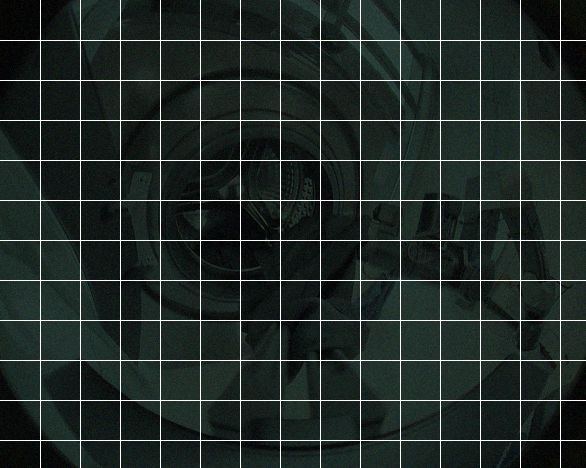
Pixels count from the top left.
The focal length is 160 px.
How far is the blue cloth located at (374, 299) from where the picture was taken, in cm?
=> 60.0 centimeters
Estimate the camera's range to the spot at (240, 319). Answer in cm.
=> 32.7 centimeters
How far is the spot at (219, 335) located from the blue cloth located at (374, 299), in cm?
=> 59.6 centimeters
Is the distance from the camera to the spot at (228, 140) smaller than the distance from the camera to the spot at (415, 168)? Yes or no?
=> Yes
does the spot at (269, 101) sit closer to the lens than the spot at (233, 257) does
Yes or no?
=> Yes
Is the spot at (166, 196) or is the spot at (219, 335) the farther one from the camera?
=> The spot at (219, 335)
